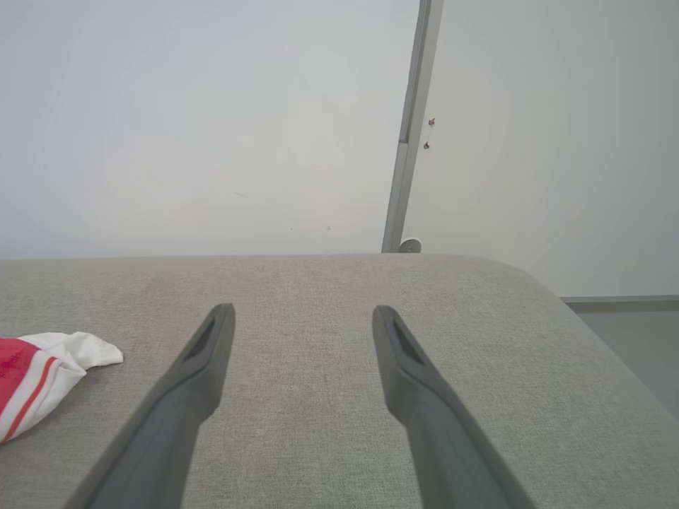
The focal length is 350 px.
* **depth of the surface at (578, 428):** 0.26m
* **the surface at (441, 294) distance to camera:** 0.39m
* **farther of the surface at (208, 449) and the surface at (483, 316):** The surface at (483, 316)
